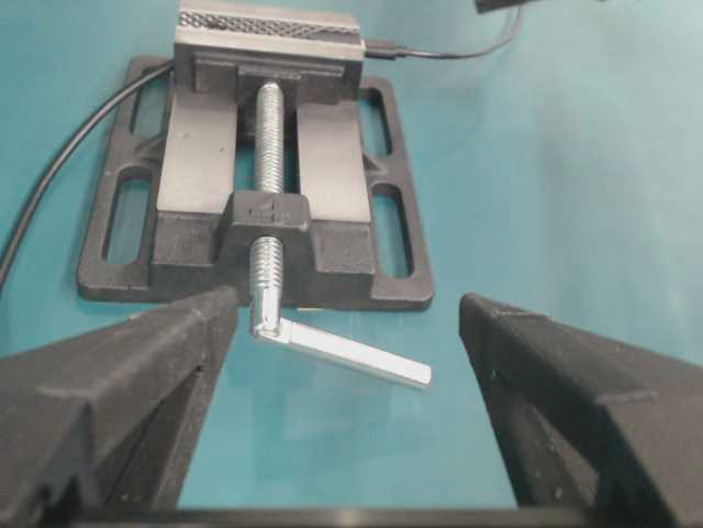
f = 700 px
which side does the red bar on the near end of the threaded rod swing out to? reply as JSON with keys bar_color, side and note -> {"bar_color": "silver", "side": "right", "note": "the bar is silver, not red"}
Find the real distance, not the image one, between the point at (380, 48) and point (647, 18). I need it in inches. Roughly is fine. -> The direct distance between the point at (380, 48) and point (647, 18) works out to 12 inches.
Tell me the distance between point (366, 486) and point (604, 480). I need it in inches. Roughly is fine. -> The actual distance between point (366, 486) and point (604, 480) is close to 8 inches.
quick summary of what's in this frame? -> A grey metal vise with cables at its jaws stands on a teal surface, with two dark gripper fingers in the foreground.
Give an estimate of the distance between point (682, 484) and point (509, 358). I need it in inches. Roughly is fine. -> Measured point to point, point (682, 484) and point (509, 358) are 2 inches apart.
As seen in the photo, which lies farther from the camera: point (454, 58) or the point at (380, 48)? -> Checking point (454, 58) against the point at (380, 48), the farther from the camera turns out to be point (454, 58).
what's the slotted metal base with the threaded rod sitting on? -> It's sitting on a flat teal surface.
